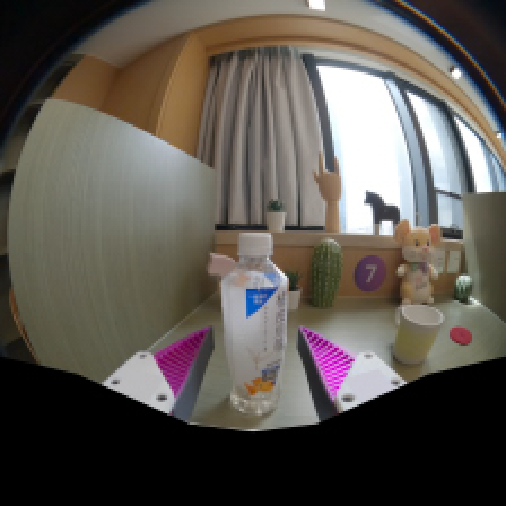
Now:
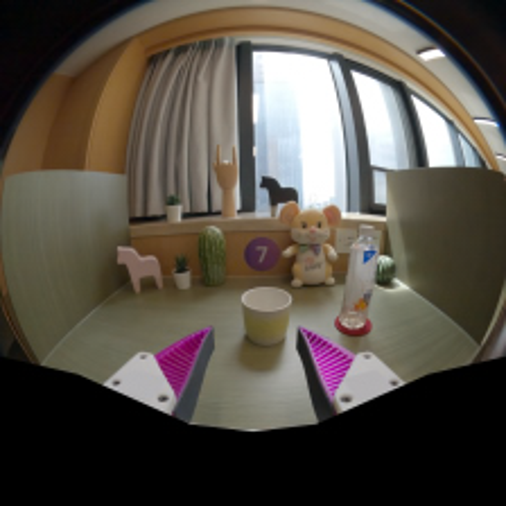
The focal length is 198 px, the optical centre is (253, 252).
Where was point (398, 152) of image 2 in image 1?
[450, 174]
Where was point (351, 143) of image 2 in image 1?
[417, 165]
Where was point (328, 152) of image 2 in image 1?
[398, 173]
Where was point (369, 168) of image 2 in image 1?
[433, 190]
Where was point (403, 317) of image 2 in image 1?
[484, 326]
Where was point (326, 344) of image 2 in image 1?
on the gripper
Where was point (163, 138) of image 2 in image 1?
[245, 142]
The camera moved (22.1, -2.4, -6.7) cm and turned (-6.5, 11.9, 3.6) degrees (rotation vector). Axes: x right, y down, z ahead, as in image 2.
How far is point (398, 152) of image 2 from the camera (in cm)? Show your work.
Same point in image 1: (450, 174)
Lens distortion: too large to triangulate
Depth ≈ 109.5 cm
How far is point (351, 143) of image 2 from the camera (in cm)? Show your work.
Same point in image 1: (417, 165)
Lens distortion: too large to triangulate
Depth ≈ 108.0 cm
